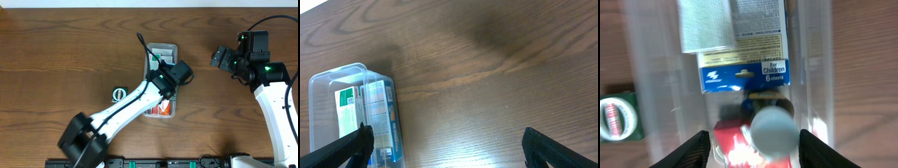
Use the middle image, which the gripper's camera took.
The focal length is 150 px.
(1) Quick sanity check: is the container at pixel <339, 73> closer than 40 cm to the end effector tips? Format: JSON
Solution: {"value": true}
